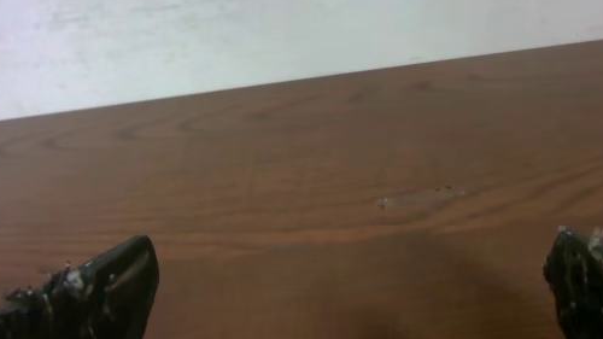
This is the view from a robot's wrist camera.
how far till the fingertips are even with the faint pale scuff at (419, 198)
Roughly is fine. Reply in plain English. Around 9 inches forward.
